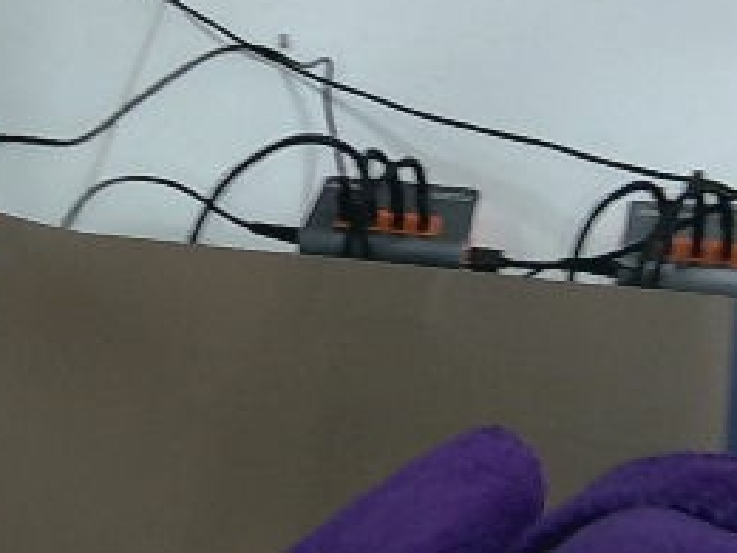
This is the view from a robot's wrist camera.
depth at the spot at pixel <568, 429>: 559 mm
depth at the spot at pixel <528, 375>: 575 mm
true distance the spot at pixel <109, 307> to the spot at pixel <585, 126>: 316 mm
true distance the spot at pixel <568, 429> to the spot at pixel <676, 66>: 324 mm
depth to the spot at pixel <429, 316>: 600 mm
camera depth of the spot at pixel <43, 514>: 572 mm
